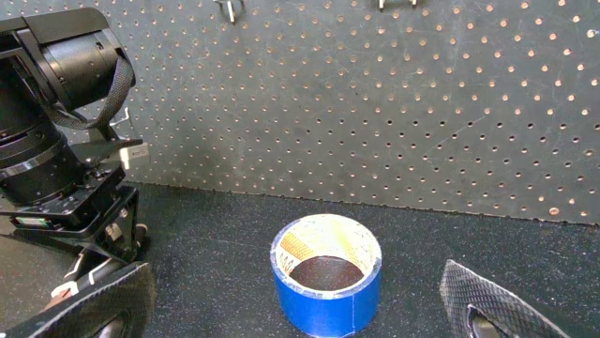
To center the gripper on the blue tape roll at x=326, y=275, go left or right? right
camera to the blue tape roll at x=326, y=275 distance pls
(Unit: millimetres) 290
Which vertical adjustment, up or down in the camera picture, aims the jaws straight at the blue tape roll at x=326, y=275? down
